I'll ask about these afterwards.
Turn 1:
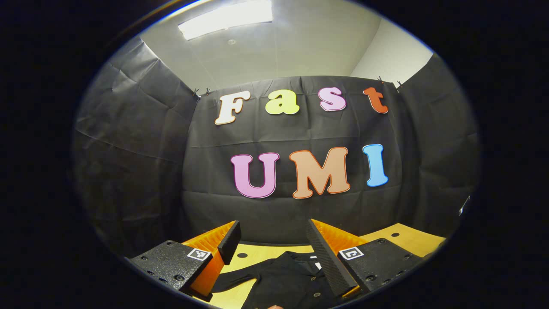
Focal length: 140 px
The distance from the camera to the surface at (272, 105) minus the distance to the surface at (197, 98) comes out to -16.0cm.
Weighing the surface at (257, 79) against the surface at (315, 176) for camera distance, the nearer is the surface at (315, 176).
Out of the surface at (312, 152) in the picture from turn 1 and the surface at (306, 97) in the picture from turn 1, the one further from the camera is the surface at (306, 97) in the picture from turn 1.
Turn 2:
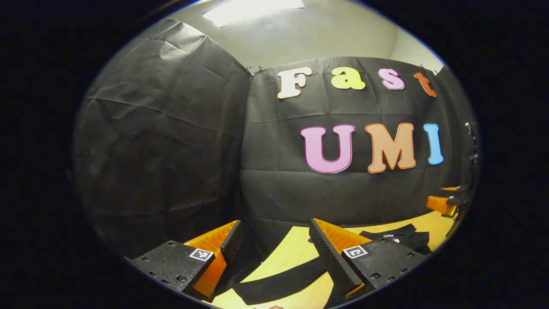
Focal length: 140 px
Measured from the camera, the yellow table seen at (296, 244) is 45.4cm away.
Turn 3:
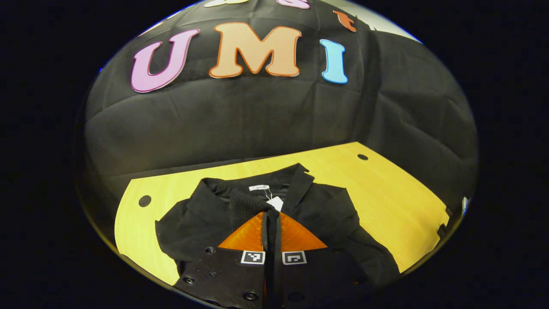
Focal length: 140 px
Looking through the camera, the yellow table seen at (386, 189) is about 31.9cm away.
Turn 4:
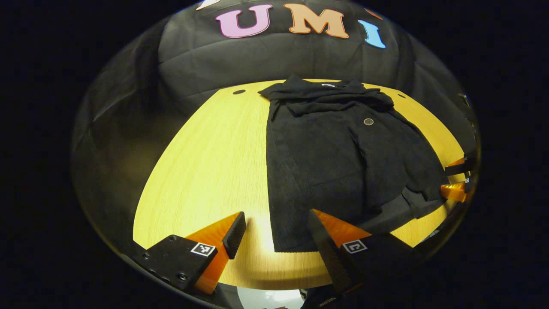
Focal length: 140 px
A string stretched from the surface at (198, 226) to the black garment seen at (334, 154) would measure 22.0cm.
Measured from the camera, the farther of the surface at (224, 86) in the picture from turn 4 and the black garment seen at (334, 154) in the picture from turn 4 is the surface at (224, 86) in the picture from turn 4.
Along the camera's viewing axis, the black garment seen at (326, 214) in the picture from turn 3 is 23.7cm out.
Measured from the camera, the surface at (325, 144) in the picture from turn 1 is 74.0cm away.
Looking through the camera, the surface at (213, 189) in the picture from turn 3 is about 30.5cm away.
